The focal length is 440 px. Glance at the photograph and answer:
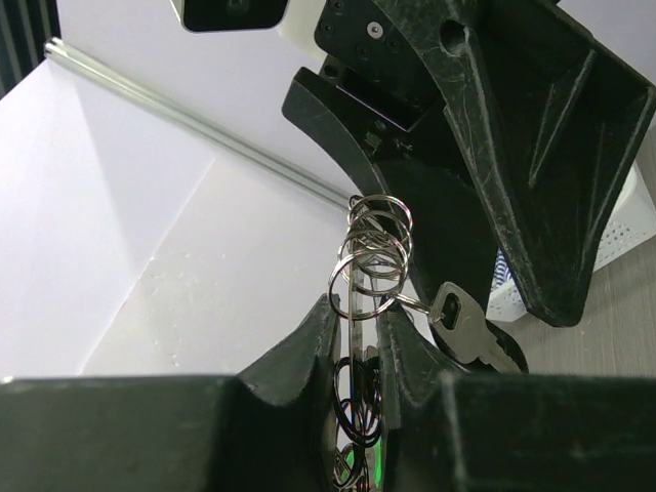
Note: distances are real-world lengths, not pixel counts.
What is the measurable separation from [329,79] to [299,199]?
79.3 centimetres

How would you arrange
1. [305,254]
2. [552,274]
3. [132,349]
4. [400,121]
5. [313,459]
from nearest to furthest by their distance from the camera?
[313,459] < [552,274] < [400,121] < [132,349] < [305,254]

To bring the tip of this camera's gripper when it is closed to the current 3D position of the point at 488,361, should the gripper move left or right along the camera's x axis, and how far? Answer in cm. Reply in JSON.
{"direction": "right", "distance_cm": 4.2}

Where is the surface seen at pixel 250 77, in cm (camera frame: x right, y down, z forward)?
(-13.8, -30.4, 81.5)

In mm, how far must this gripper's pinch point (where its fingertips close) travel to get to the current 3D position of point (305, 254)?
767

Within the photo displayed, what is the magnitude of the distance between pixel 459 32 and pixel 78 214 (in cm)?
80.7

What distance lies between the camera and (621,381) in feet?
0.105

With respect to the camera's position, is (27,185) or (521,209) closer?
(521,209)

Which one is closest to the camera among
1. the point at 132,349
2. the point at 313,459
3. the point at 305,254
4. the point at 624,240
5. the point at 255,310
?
the point at 313,459

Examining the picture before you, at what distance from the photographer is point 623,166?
12.1 centimetres

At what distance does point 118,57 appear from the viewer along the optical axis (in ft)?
2.848

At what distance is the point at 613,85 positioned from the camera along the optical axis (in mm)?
122

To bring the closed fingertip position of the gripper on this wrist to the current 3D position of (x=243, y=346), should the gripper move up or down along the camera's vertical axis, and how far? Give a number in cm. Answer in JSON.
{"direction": "down", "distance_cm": 16.0}

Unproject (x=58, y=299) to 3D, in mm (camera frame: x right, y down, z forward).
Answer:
(-418, 84, 723)

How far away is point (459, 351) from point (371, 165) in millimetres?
71

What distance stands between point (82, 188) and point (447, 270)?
808mm

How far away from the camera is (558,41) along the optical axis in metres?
0.120

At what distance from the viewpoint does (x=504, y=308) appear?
647mm

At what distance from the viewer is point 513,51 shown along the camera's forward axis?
0.127m

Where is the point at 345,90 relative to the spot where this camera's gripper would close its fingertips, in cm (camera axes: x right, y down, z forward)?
(-0.3, -7.9, 2.4)

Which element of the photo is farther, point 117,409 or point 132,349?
point 132,349

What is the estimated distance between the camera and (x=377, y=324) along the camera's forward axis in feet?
0.368

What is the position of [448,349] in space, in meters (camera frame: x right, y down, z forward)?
(0.038, 0.032, 0.136)

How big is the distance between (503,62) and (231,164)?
849mm

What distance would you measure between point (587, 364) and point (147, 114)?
87.8 centimetres

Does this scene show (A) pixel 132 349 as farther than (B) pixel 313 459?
Yes

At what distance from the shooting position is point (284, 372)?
0.267 ft
